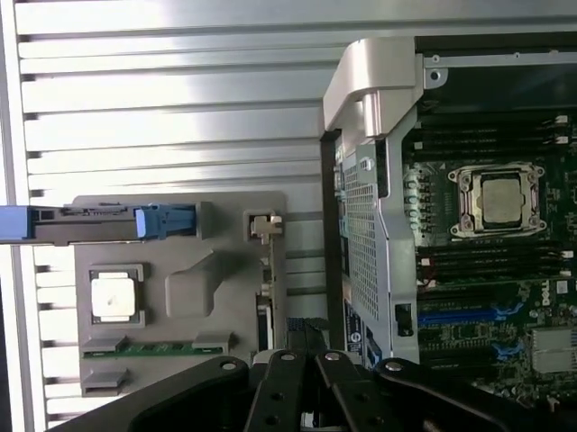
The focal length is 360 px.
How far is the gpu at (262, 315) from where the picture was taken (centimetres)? 29.6 cm
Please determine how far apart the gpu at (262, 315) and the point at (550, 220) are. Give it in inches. 12.3 in
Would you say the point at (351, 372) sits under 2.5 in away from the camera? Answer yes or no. no
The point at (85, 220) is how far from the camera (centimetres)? 21.5 cm
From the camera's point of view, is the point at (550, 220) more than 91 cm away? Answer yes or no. no
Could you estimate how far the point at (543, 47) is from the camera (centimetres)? 20.8 cm
